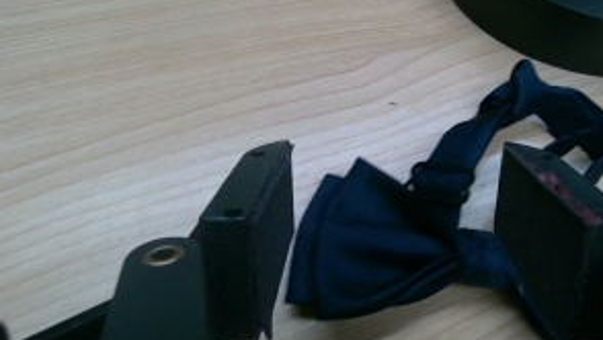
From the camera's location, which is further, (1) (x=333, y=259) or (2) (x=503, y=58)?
(2) (x=503, y=58)

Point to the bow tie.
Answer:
(370, 244)

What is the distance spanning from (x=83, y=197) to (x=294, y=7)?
0.123 m

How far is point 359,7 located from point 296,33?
0.115 feet

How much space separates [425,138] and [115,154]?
0.118 metres

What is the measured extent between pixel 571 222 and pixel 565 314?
0.016m

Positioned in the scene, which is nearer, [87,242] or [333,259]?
[333,259]

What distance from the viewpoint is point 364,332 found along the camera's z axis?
0.453 ft

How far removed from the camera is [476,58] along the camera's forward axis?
19.1 centimetres

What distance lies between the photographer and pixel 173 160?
173 millimetres

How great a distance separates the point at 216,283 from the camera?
77 millimetres

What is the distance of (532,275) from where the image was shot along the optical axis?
0.272ft

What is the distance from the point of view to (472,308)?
139mm

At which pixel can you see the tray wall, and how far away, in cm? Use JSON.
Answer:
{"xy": [577, 39], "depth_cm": 17.0}

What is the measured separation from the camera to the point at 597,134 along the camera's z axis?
156 millimetres

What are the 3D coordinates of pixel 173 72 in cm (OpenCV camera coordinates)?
(-5.4, -4.2, 19.5)

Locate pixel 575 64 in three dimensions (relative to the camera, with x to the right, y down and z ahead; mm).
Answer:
(120, -46, 180)

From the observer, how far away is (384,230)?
0.141 meters

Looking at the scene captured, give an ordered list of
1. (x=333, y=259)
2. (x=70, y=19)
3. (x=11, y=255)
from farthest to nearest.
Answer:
(x=70, y=19)
(x=11, y=255)
(x=333, y=259)
